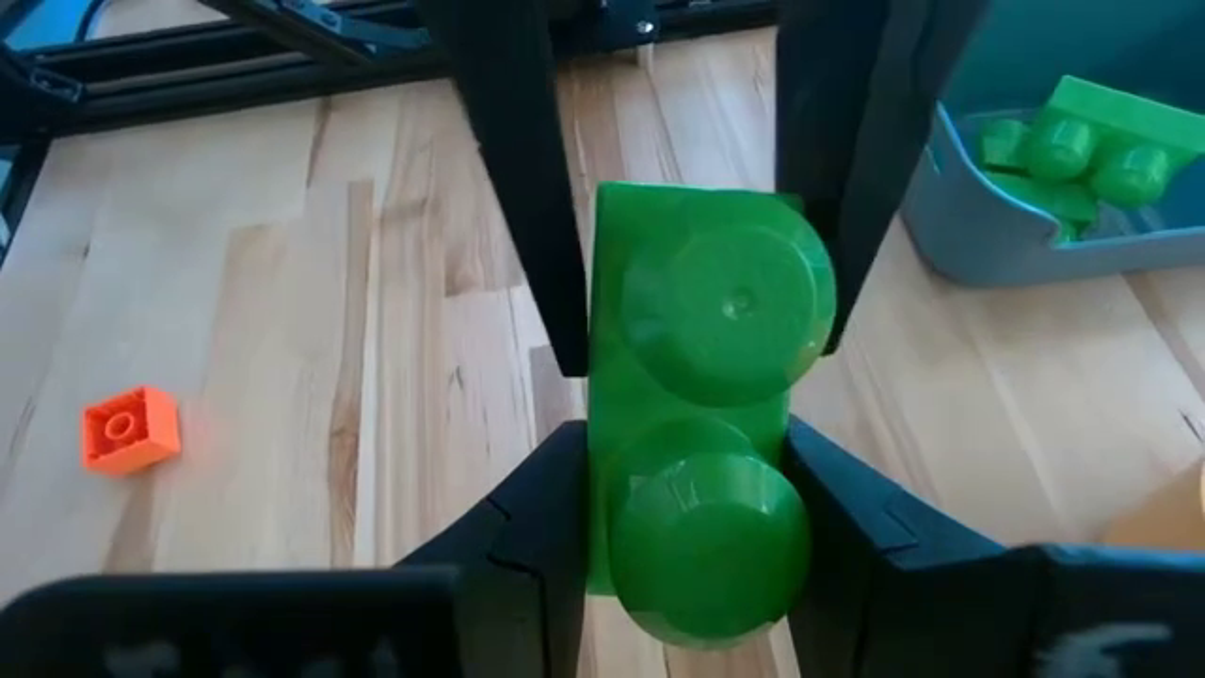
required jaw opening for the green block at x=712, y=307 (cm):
2.9
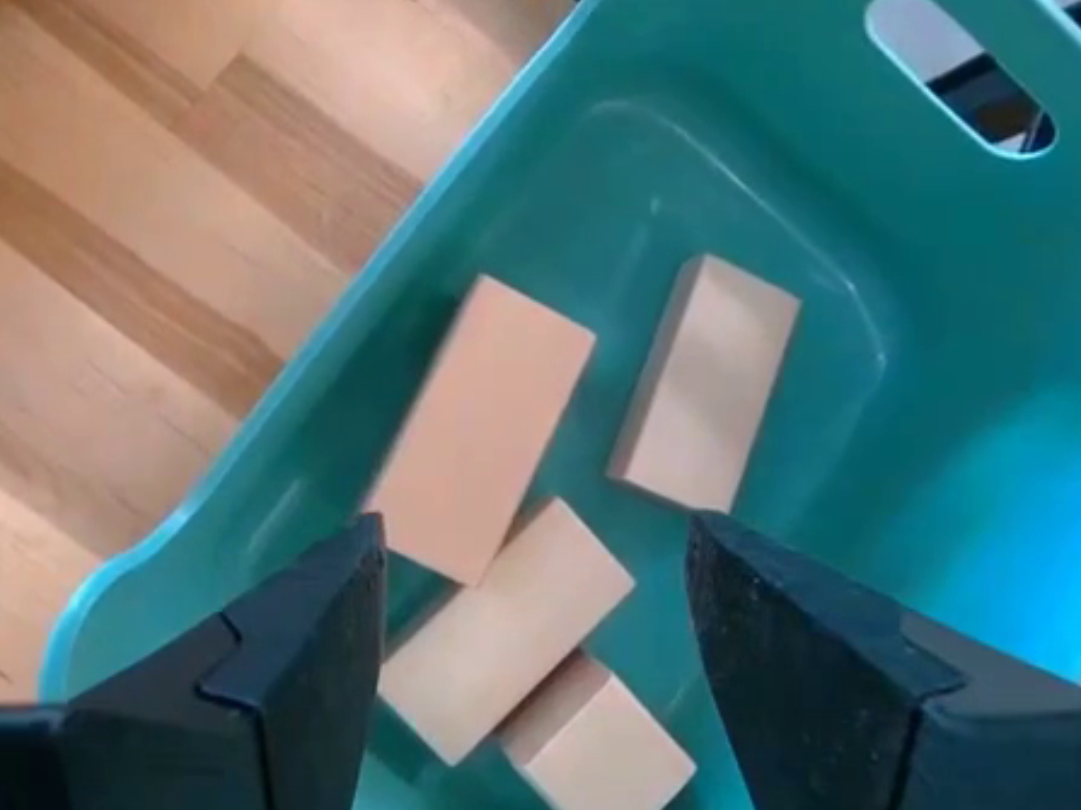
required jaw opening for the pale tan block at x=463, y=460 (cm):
2.9
